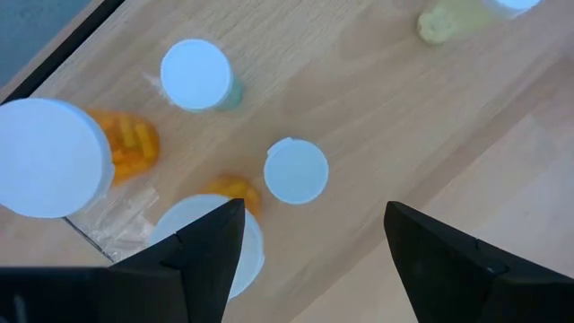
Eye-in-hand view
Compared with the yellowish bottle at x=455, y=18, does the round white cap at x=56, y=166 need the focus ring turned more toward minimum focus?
Yes

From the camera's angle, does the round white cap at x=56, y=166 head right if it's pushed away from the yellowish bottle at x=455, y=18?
No

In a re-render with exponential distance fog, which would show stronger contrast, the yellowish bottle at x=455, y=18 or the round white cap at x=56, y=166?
The round white cap

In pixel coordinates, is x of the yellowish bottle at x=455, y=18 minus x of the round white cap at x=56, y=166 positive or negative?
Positive

